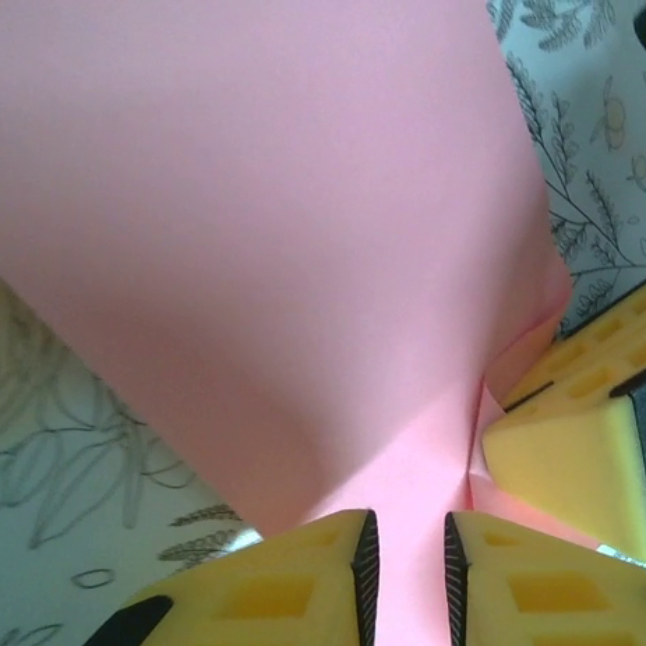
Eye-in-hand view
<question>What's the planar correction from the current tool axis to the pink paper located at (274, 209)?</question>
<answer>Left: 2.4 cm and up: 5.1 cm.</answer>
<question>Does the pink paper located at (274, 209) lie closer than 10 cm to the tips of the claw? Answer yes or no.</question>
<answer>Yes.</answer>
